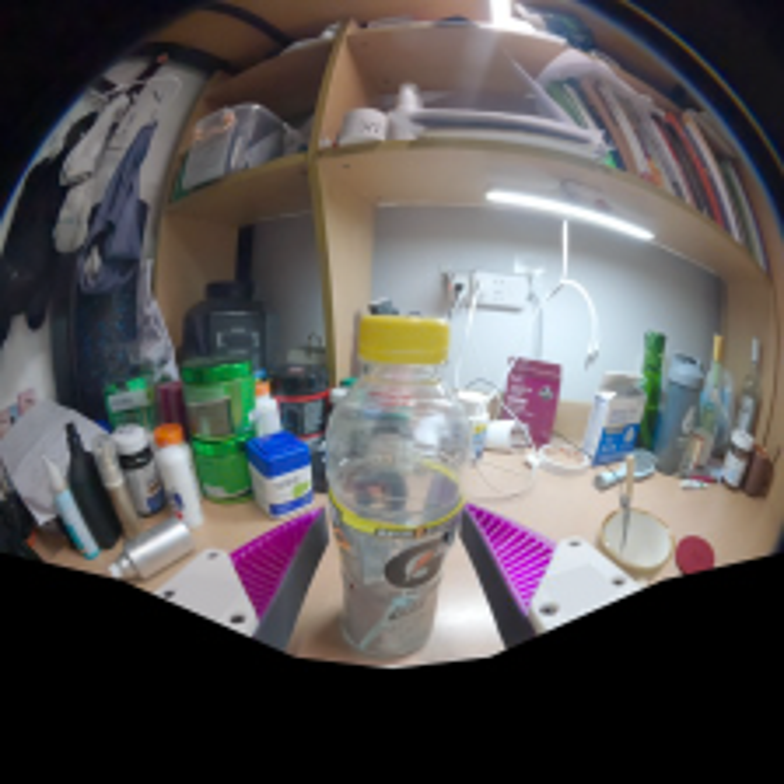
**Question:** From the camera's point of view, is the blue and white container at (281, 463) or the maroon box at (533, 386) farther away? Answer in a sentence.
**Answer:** That's the maroon box.

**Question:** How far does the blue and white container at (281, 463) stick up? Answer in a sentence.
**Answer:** It's 89 mm tall.

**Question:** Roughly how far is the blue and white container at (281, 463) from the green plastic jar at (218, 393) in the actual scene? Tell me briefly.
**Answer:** Just about 106 mm.

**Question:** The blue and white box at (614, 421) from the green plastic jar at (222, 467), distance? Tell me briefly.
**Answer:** Somewhere around 602 mm.

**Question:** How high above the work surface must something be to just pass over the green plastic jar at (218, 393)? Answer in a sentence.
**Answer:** It reaches 174 mm.

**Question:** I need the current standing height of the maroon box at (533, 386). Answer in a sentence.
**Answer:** I'd say 152 mm.

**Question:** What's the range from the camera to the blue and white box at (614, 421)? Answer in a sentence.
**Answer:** It's about 430 mm away.

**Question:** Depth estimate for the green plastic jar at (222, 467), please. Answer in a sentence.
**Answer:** I'd say 315 mm.

